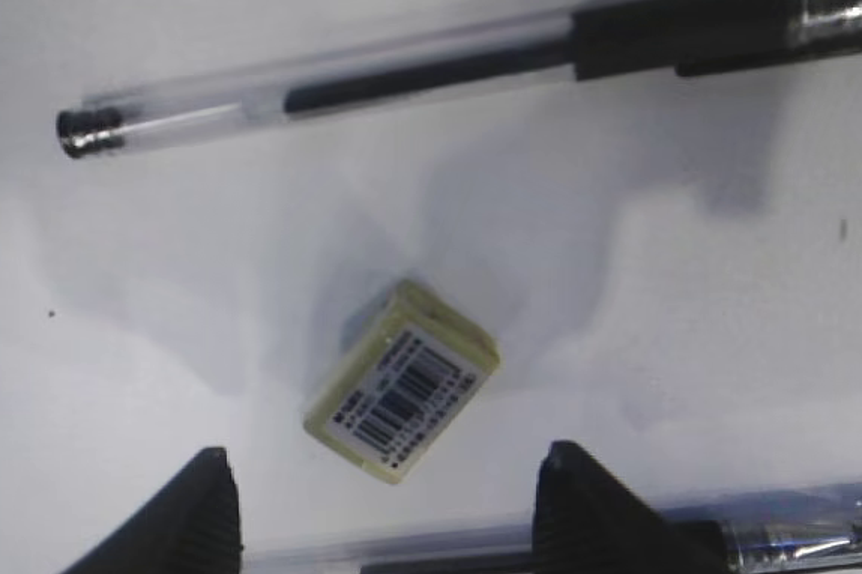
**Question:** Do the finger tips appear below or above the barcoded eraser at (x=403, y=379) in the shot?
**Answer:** In the shot, the finger tips are below the barcoded eraser at (x=403, y=379).

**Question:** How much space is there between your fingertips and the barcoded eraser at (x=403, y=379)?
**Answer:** The gap is 0.016 m.

